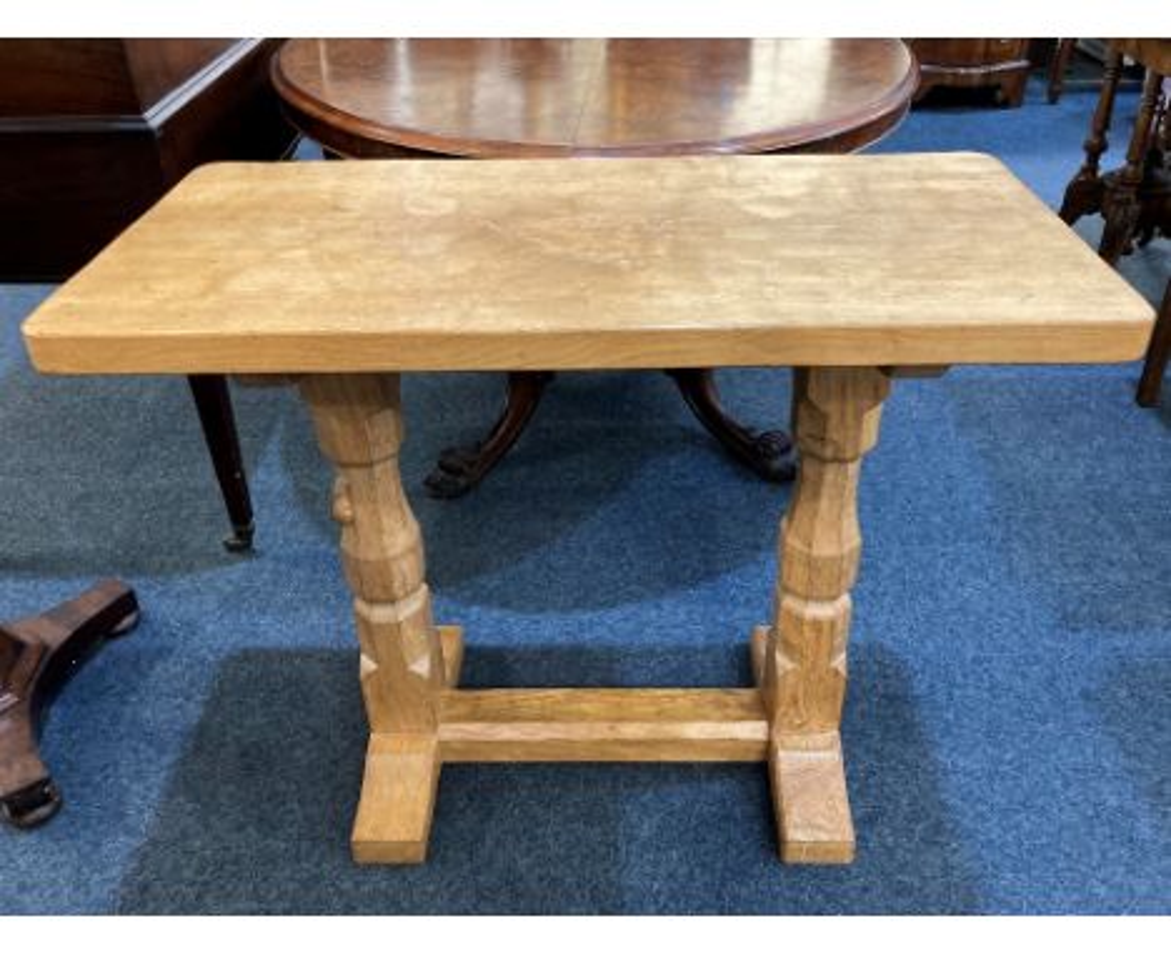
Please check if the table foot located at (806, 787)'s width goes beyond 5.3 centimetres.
yes
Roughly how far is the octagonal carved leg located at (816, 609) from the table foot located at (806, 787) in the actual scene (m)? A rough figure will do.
0.19
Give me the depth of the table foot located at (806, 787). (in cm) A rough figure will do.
159
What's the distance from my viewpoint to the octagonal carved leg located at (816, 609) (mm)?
1543
